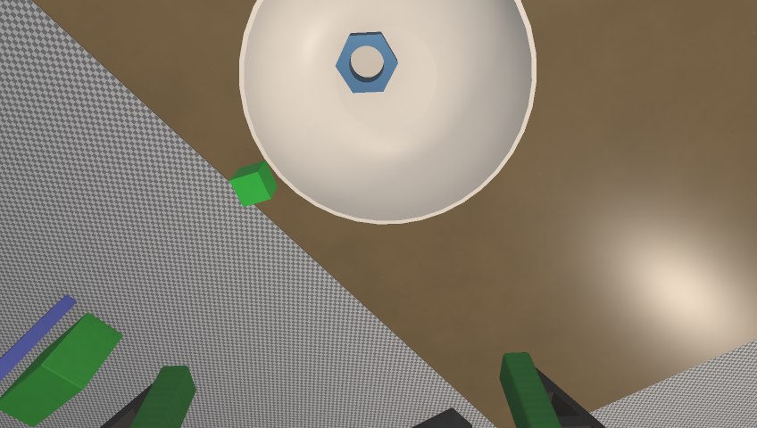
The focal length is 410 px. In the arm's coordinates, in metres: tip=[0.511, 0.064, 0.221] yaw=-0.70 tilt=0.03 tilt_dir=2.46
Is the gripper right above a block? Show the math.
Block: at (253, 184)
Spot straight below the gripper: (367, 134)
Offset right in the image ≈ -0.093 m
Offset up in the image ≈ -0.032 m
Image right, in the arm's axes = (cos(yaw), sin(yaw)) = (cos(-0.70), sin(-0.70)) = (0.765, -0.644)
Image up, in the arm's axes = (-sin(yaw), cos(yaw)) = (0.644, 0.765)
Move = offset right × image right + offset up × image up = -0.093 × (0.765, -0.644) + (-0.032) × (0.644, 0.765) = (-0.092, 0.035) m
Goal = tip + move = (0.511, 0.064) + (-0.092, 0.035) = (0.419, 0.099) m
Distance to move = √((-0.092)² + 0.035²) = 0.098 m
Lined up (within 0.02 m)? 0.098 ≥ 0.02, so no
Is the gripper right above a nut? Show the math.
Nut: at (363, 81)
Spot straight below the gripper: (367, 134)
Offset right in the image ≈ 0.000 m
Offset up in the image ≈ 0.045 m
Image right, in the arm's axes = (cos(yaw), sin(yaw)) = (cos(-0.70), sin(-0.70)) = (0.765, -0.644)
Image up, in the arm's axes = (-sin(yaw), cos(yaw)) = (0.644, 0.765)
Move = offset right × image right + offset up × image up = 0.000 × (0.765, -0.644) + 0.045 × (0.644, 0.765) = (0.029, 0.034) m
Goal = tip + move = (0.511, 0.064) + (0.029, 0.034) = (0.540, 0.098) m
Distance to move = √(0.029² + 0.034²) = 0.045 m
Lined up (within 0.02 m)? 0.045 ≥ 0.02, so no
